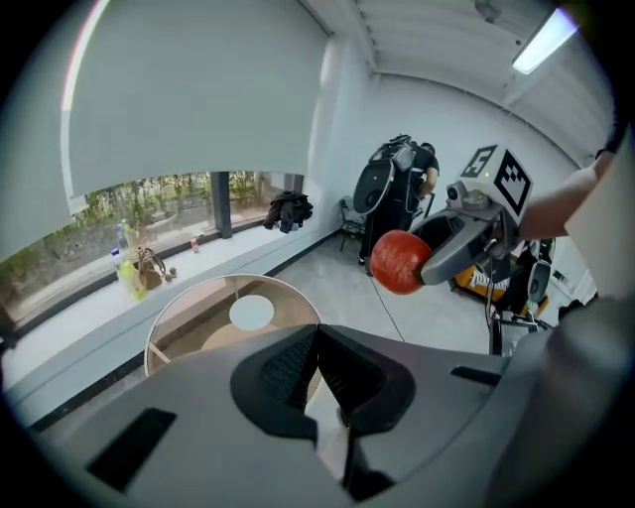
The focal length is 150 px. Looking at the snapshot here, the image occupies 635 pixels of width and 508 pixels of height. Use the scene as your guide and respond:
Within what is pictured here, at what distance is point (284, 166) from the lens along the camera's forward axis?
50.93 inches

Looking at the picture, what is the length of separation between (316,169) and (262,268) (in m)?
1.25

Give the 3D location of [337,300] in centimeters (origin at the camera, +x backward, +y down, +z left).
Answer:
(-135.3, 43.5, -18.1)

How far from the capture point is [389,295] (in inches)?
59.66

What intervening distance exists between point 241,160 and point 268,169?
0.905ft

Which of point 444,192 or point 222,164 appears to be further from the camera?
point 444,192

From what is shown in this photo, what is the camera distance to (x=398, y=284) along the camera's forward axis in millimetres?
165

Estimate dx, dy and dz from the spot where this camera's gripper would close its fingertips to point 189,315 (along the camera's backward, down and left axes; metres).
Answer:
(-0.367, 0.200, 0.538)

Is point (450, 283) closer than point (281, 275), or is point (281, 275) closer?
point (281, 275)

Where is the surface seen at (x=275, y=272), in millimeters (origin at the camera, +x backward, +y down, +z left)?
(-1477, 191, 436)

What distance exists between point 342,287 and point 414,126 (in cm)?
269.6

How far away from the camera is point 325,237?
7.738ft

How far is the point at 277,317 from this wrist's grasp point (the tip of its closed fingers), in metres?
0.52

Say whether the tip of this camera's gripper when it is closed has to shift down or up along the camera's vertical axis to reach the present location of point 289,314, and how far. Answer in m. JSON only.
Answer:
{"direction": "down", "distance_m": 0.193}

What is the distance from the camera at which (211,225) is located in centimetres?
107.8

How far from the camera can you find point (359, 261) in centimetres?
202.4

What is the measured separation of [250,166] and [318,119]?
104.6 cm

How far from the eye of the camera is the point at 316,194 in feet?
5.68

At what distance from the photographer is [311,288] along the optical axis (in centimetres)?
143.5

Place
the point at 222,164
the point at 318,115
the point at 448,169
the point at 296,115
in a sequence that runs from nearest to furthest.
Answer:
the point at 222,164 < the point at 296,115 < the point at 318,115 < the point at 448,169

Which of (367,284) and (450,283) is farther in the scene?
(450,283)

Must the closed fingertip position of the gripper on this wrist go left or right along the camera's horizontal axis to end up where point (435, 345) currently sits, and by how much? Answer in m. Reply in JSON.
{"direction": "right", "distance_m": 1.011}

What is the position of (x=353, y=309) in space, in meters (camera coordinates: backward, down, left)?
(-1.286, 0.502, -0.318)

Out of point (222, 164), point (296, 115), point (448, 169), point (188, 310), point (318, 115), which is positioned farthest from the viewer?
point (448, 169)

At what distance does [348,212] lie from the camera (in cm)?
229.4

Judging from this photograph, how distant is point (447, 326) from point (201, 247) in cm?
235.2

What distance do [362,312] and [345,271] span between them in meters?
0.60
